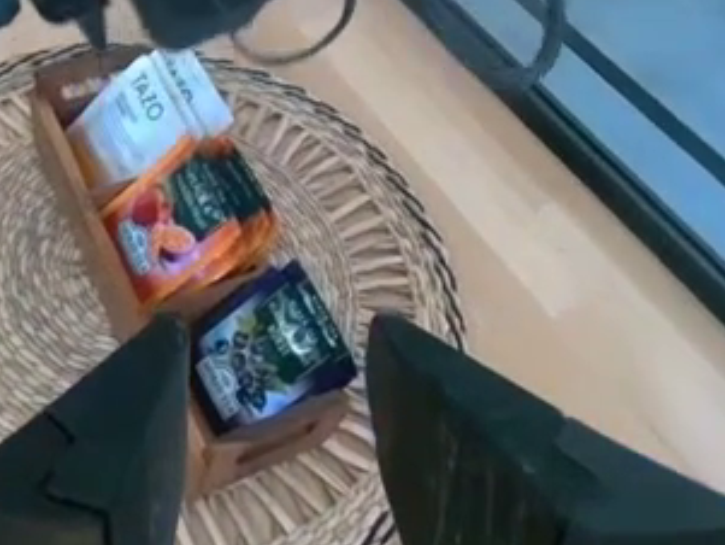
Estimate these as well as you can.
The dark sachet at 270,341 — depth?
385 millimeters.
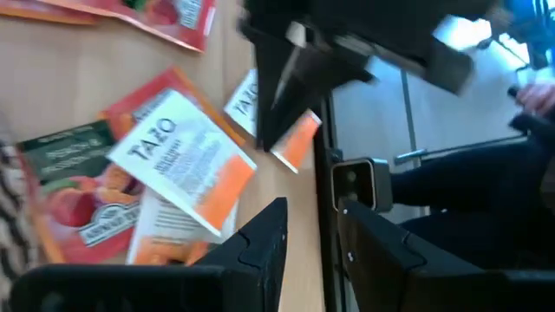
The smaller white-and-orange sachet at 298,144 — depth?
255 millimeters.
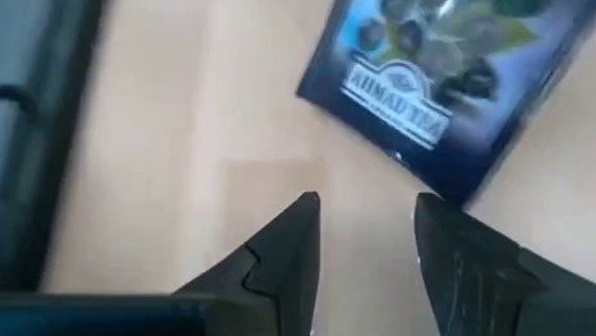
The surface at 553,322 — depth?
52 millimeters.
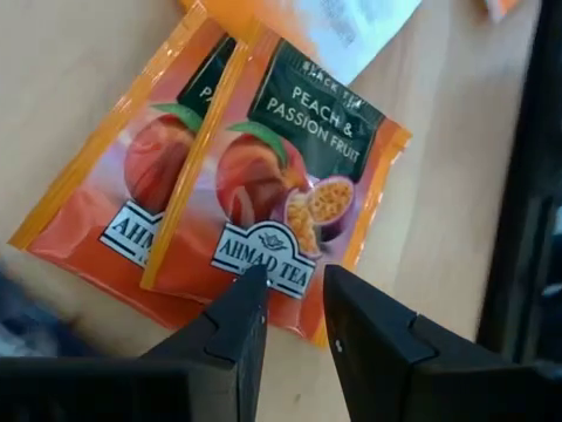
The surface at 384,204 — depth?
140 millimeters.
